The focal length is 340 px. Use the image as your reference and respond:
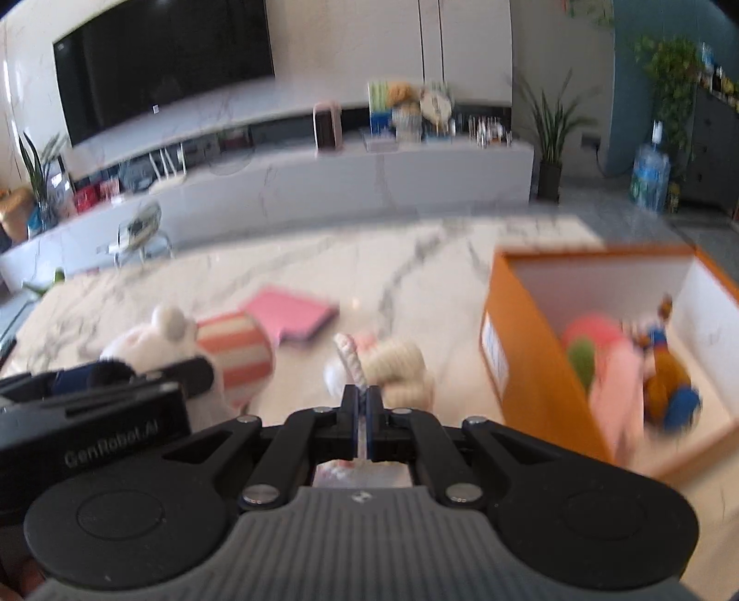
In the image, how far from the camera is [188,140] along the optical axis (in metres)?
1.447

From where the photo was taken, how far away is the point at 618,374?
19.2 centimetres

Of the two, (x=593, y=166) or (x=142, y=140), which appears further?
(x=593, y=166)

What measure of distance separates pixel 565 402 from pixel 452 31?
5.853ft

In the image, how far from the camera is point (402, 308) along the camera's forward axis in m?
0.400

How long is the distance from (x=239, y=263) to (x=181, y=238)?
4.139ft

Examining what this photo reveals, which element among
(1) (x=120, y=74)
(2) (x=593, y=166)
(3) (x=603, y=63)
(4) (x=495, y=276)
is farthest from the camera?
(2) (x=593, y=166)

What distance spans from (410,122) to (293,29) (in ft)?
2.380

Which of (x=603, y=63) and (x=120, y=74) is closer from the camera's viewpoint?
(x=120, y=74)

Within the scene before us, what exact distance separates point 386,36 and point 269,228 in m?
1.092

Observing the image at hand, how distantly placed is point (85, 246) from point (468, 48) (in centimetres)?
226.4

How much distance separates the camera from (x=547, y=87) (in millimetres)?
1400

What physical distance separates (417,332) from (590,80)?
210.7 centimetres

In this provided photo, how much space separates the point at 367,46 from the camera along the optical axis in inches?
50.04

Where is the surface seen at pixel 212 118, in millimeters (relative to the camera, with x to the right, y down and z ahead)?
(-750, -958, 1408)

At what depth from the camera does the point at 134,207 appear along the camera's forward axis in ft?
4.515

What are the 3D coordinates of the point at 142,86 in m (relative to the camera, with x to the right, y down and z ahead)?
(-1.053, -1.077, 1.136)

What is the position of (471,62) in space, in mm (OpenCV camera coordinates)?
(534, -1235, 1332)

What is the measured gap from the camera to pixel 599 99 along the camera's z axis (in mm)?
1420

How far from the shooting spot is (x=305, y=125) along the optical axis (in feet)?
5.015

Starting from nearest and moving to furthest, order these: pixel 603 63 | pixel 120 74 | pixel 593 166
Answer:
pixel 120 74 → pixel 603 63 → pixel 593 166

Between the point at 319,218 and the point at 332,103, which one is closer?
the point at 332,103

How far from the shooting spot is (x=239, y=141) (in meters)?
1.518
